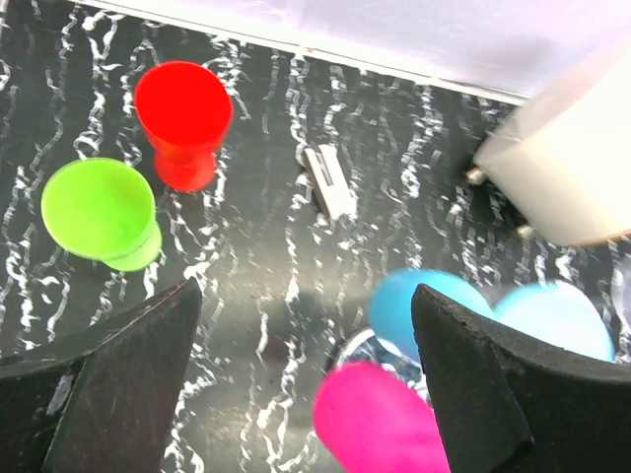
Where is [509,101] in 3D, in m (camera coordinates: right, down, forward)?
(0.361, -0.249, 0.688)

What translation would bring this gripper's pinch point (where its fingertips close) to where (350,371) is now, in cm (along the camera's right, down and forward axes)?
(3.6, 8.8, 16.2)

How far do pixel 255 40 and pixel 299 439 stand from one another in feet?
1.818

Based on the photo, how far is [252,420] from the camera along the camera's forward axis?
18.57 inches

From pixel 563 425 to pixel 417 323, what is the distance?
0.081m

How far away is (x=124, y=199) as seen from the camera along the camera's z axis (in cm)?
33.9

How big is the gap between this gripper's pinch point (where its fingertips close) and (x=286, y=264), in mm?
370

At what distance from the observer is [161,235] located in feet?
1.567

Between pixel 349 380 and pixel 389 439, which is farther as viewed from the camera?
pixel 349 380

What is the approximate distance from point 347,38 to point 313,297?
393mm

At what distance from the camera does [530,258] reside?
0.640 meters

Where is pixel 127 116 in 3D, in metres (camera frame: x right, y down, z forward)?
(-0.232, -0.157, 0.491)

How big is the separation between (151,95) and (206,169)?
4.89 inches

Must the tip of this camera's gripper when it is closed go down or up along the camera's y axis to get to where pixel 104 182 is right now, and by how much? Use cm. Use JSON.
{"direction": "up", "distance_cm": 6.7}

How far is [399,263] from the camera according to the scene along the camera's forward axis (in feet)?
1.862

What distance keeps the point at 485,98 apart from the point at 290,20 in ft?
1.195

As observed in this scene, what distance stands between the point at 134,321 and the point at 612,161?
1.724 ft

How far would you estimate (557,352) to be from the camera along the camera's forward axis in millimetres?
82

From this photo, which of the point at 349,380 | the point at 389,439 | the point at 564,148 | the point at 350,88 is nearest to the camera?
the point at 389,439

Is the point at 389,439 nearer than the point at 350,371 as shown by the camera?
Yes

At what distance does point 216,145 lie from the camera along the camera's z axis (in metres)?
0.364

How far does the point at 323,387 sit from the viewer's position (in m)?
0.309

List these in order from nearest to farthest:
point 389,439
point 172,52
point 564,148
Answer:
1. point 389,439
2. point 564,148
3. point 172,52

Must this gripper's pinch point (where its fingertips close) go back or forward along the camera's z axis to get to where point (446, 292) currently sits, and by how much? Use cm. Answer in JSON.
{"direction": "forward", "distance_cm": 12.9}

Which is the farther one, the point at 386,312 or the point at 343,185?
the point at 343,185

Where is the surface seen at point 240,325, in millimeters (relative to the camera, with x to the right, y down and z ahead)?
(-86, 109, 487)

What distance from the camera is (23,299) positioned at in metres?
0.424
